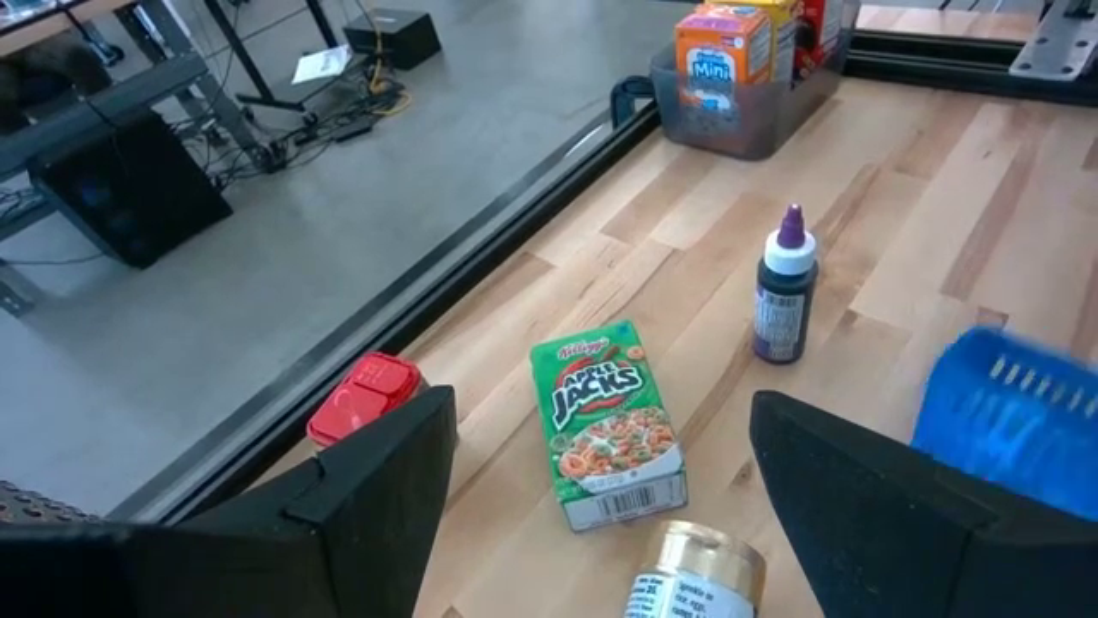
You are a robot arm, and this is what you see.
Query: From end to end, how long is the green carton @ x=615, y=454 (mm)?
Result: 123 mm
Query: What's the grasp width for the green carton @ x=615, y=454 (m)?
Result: 0.073 m
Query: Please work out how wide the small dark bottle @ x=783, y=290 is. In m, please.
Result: 0.032 m
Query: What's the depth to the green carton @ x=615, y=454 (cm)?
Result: 31.3 cm
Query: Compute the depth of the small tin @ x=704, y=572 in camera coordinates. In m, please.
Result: 0.246 m
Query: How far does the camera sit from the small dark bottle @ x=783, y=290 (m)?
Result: 0.330 m
